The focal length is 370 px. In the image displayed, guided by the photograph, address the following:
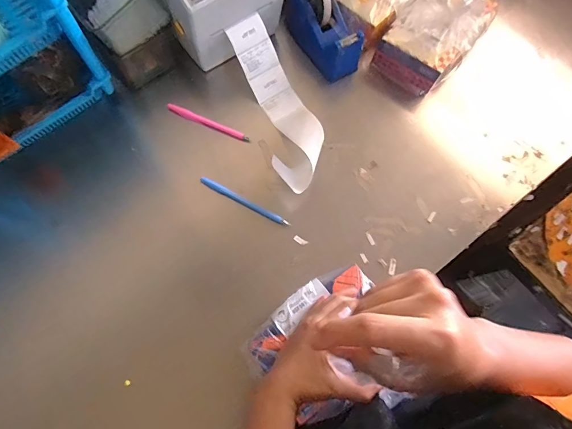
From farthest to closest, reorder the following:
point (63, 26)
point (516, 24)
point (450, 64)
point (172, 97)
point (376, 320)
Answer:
point (516, 24), point (172, 97), point (450, 64), point (63, 26), point (376, 320)

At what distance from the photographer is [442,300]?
0.758 ft

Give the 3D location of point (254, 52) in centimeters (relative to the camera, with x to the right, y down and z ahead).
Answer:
(-5.3, -26.6, 60.5)

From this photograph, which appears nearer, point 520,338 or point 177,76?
point 520,338

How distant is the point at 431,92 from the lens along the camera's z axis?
68.1 cm

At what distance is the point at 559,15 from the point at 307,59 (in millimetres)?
636

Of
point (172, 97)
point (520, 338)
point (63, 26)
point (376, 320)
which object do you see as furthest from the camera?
point (172, 97)

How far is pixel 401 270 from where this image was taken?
0.559 meters

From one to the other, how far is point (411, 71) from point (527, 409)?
20.95 inches

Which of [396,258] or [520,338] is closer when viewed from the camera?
[520,338]

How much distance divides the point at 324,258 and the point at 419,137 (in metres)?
0.266

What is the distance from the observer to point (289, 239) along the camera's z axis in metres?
0.567

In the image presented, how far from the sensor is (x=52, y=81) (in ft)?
1.899

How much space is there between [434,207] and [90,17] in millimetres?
626

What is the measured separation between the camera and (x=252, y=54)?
0.605 meters

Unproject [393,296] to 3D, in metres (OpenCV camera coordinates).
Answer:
(0.070, 0.054, 0.252)

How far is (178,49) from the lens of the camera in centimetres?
62.5

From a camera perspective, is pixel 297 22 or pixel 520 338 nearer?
pixel 520 338

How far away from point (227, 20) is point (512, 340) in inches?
21.51

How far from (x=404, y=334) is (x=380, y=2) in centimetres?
59.9

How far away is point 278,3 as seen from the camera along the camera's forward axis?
1.983ft

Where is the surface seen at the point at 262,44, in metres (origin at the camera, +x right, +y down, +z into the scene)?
(-0.040, -0.280, 0.607)

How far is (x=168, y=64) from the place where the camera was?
64.1 centimetres
